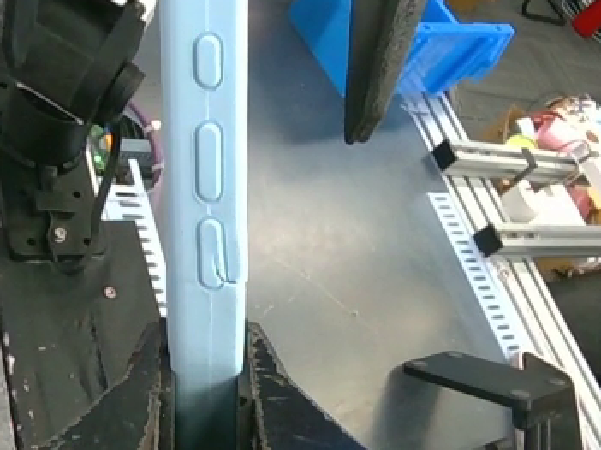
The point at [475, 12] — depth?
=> About 329.9 cm from the camera.
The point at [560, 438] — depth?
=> About 55.7 cm from the camera.
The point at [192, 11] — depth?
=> About 8.8 cm from the camera.
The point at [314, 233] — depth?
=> About 61.1 cm from the camera.
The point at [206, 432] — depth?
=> About 8.4 cm from the camera.
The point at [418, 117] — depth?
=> About 82.3 cm from the camera.
